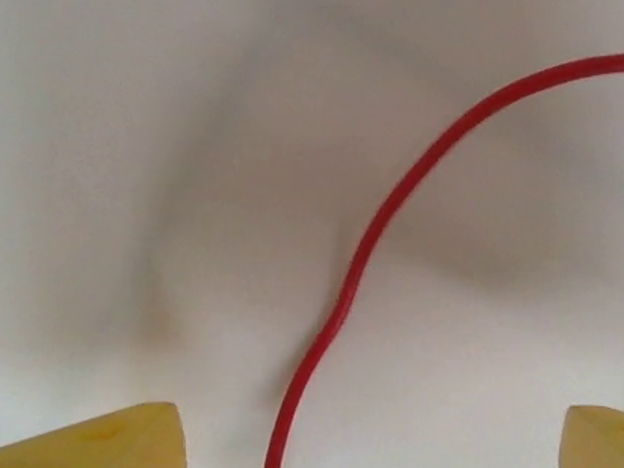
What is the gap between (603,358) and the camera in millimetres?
115

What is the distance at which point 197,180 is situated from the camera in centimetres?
11.1

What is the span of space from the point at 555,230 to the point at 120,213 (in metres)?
0.082

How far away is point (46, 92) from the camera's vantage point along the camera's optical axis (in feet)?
0.358

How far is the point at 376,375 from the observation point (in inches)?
4.50

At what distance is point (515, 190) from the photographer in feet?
0.368

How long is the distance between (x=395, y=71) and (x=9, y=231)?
7.5 cm

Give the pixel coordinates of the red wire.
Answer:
(393,200)

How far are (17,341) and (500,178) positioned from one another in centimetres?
9.4

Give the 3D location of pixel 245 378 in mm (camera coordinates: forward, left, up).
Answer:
(114, 12, -27)

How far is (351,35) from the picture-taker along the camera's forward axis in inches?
4.30

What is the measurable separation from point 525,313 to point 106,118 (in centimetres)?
8.6

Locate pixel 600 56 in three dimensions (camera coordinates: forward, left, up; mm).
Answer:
(110, -56, 34)

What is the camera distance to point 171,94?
0.360 feet

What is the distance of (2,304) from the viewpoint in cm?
11.2
